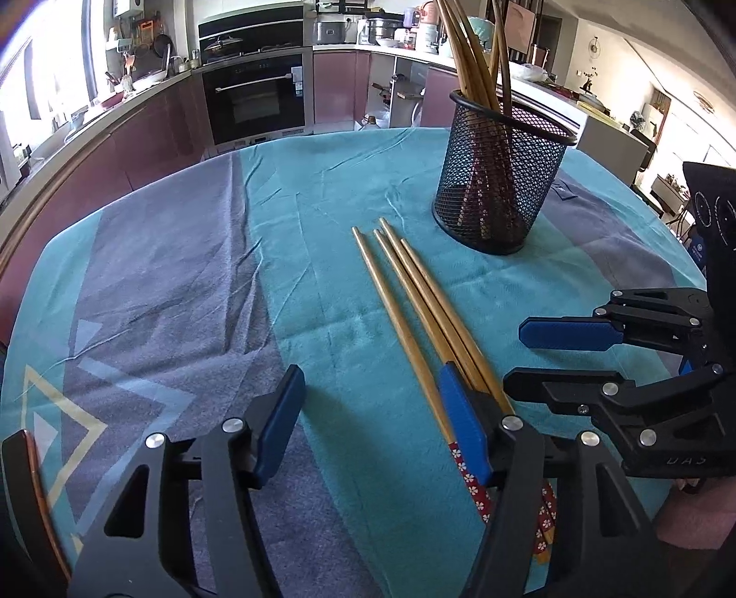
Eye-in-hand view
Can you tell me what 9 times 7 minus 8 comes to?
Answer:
Nine times seven minus eight is 55.
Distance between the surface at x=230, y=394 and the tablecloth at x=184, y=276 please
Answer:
About 9.2 cm
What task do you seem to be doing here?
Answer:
I seem to be picking up chopsticks from the table, probably to put them in the holder.
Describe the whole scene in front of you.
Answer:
A table covered with a teal and grey-purple cloth stands in a kitchen, with curved counters, dark red cabinets and a black oven behind it. Several wooden chopsticks with red patterned ends lie on the cloth, and more sticks stand in a black mesh cup. Black gripper fingers with blue pads reach in from the bottom and the right.
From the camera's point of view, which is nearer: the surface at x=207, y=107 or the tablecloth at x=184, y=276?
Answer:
The tablecloth at x=184, y=276
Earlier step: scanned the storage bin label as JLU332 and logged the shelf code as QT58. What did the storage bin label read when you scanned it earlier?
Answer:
The storage bin label read JLU332.
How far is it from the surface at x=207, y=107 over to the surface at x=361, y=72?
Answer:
About 117.5 cm
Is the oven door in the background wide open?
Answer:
No, it's closed.
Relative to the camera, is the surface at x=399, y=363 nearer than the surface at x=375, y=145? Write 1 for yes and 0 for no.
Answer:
1
